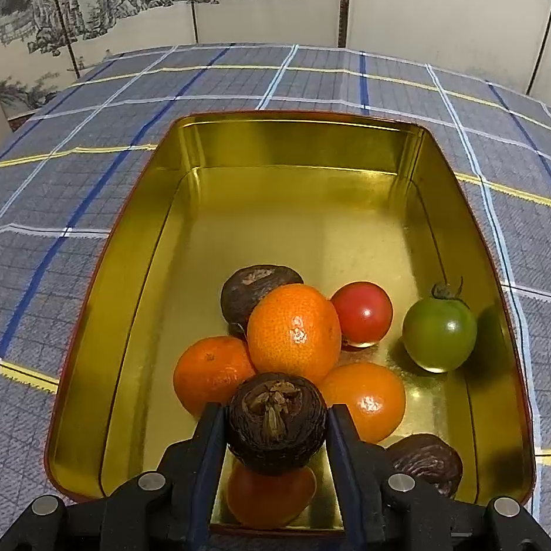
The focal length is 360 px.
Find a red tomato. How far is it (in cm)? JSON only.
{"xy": [362, 313], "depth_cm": 15.9}
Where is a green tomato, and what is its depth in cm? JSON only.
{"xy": [439, 334], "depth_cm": 14.8}
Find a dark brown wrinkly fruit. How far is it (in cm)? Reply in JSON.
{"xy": [277, 429], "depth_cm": 10.4}
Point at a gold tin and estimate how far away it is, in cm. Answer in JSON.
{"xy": [131, 297], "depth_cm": 18.3}
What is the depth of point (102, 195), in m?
0.252
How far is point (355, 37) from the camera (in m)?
0.651
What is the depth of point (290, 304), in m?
0.132
